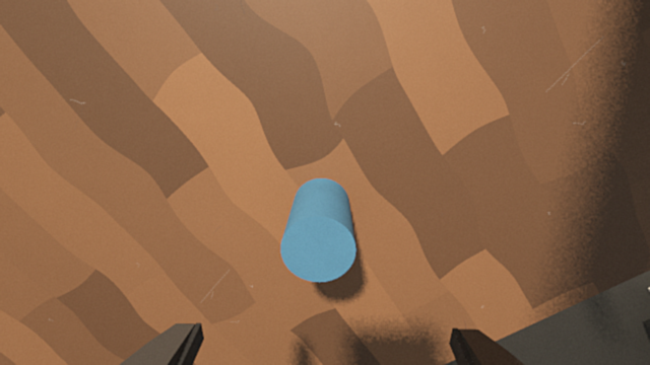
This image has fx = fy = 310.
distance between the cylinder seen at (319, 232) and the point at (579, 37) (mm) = 181
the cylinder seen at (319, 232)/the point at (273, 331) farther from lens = point at (273, 331)
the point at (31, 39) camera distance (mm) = 181
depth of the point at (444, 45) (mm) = 178
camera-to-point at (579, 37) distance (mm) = 175
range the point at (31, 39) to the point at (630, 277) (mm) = 420
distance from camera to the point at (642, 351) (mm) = 1277
